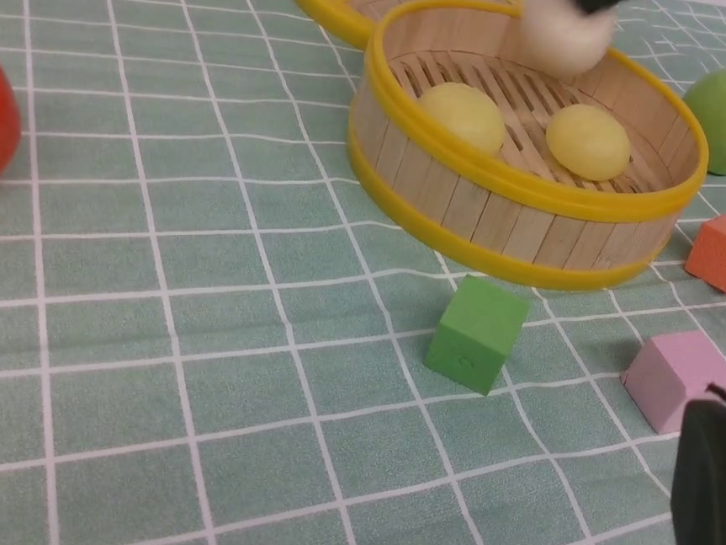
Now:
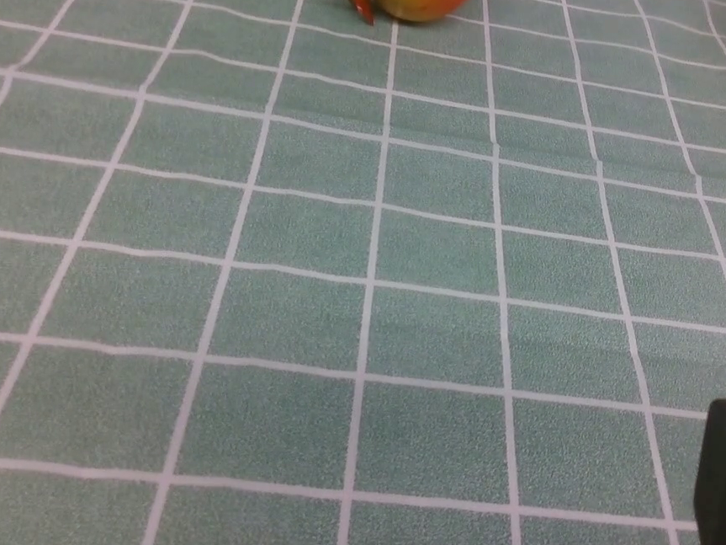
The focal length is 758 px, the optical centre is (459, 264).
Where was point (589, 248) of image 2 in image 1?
[164, 453]
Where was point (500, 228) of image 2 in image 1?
[53, 462]
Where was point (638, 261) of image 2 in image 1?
[223, 452]
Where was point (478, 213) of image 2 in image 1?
[24, 450]
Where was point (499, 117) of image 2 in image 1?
[51, 307]
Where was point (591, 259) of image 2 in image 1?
[167, 467]
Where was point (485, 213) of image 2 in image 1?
[34, 447]
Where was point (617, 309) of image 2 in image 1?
[197, 524]
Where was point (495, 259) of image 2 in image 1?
[45, 508]
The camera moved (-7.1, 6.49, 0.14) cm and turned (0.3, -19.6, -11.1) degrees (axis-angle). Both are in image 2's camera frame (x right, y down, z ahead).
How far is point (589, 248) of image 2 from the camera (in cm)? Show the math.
In image 1: (164, 453)
Lens distortion: small
Without the rotation = (164, 453) rotated by (-0.3, 19.6, 11.1) degrees = (407, 411)
Disparity in x = 407 - 589 = -182 px
Pixels from centre = 407 - 459 = -52 px
Depth = (focal length * move right - pixels from centre * move ahead) / disparity = (758 * (-7.1) - (-52) * 0.14) / (-182) = (-5381.8 - (-7.28)) / (-182) = -5374.52 / (-182) = 29.5 cm
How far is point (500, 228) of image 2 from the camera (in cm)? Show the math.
In image 1: (53, 462)
Lens distortion: small
Without the rotation = (53, 462) rotated by (-0.3, 19.6, 11.1) degrees = (317, 394)
Disparity in x = 317 - 500 = -183 px
Pixels from centre = 317 - 459 = -142 px
Depth = (focal length * move right - pixels from centre * move ahead) / disparity = (758 * (-7.1) - (-142) * 0.14) / (-183) = (-5381.8 - (-19.88)) / (-183) = -5361.92 / (-183) = 29.3 cm
